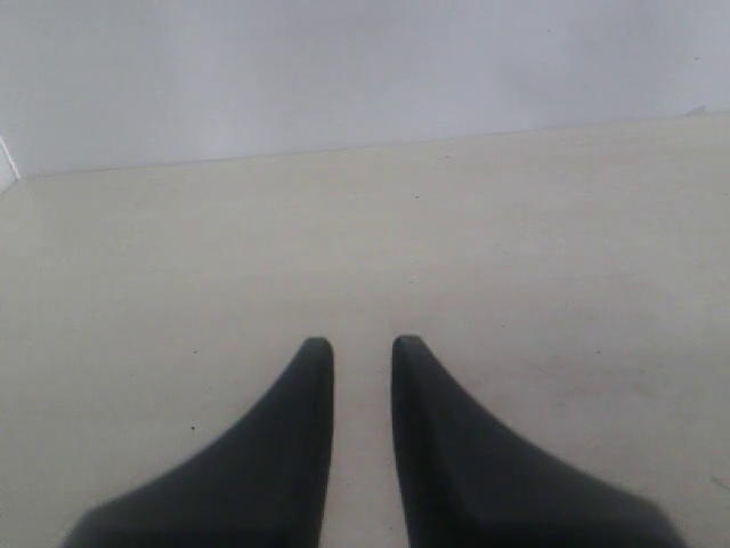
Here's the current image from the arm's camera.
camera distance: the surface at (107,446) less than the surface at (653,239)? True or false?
true

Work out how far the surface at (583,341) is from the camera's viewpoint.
Somewhere near 38.1 centimeters.

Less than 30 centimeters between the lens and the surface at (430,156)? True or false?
false

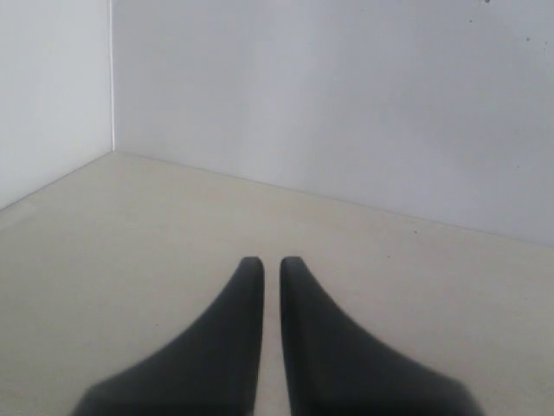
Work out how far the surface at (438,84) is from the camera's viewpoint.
Somewhere near 60.4 centimeters.

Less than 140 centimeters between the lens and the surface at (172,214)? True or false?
true

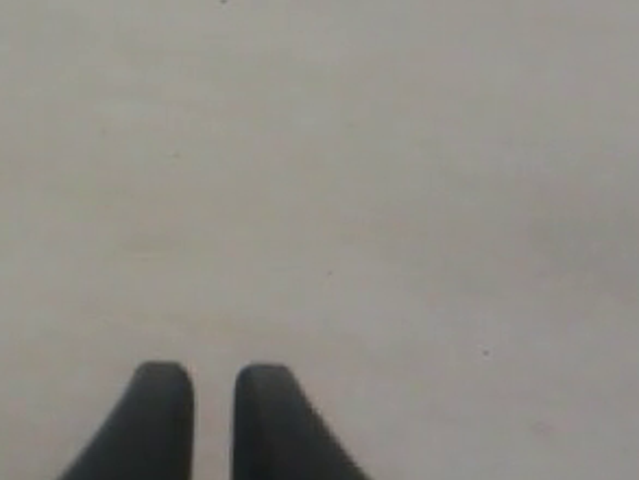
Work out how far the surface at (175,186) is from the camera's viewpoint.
Somewhere near 42.5 centimeters.

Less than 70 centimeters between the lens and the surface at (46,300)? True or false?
true

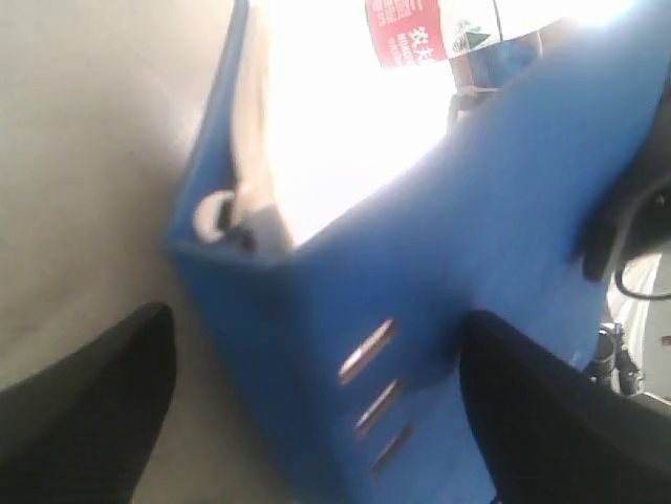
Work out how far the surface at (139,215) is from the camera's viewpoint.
Somewhere near 16.4 centimeters.

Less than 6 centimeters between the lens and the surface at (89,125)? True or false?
false

